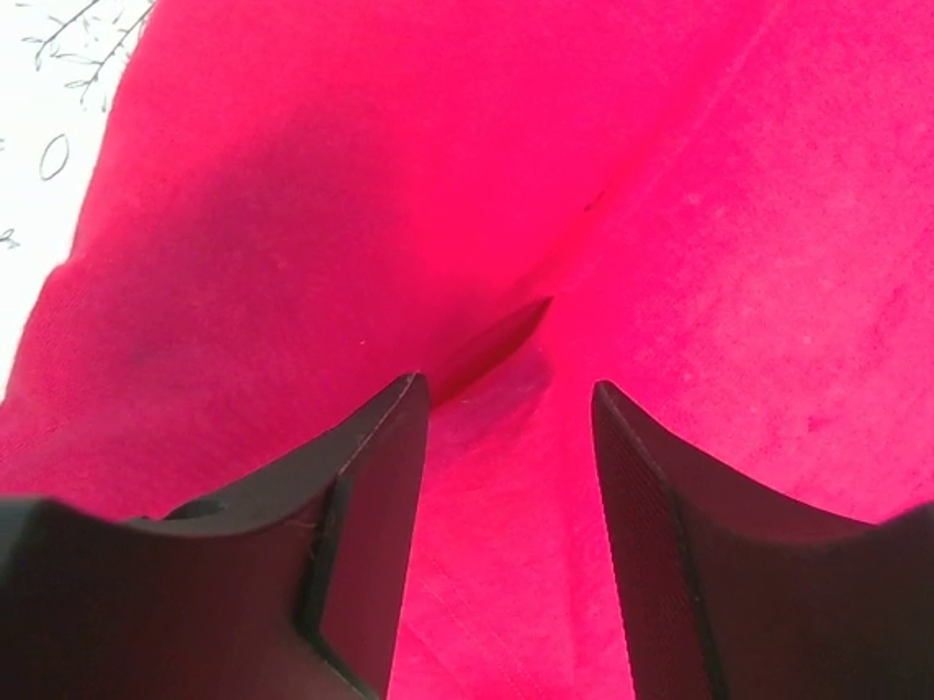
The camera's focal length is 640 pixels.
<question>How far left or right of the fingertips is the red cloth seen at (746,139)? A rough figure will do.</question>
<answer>6 centimeters to the right</answer>
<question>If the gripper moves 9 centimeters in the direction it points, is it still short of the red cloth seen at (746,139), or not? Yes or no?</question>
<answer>No</answer>
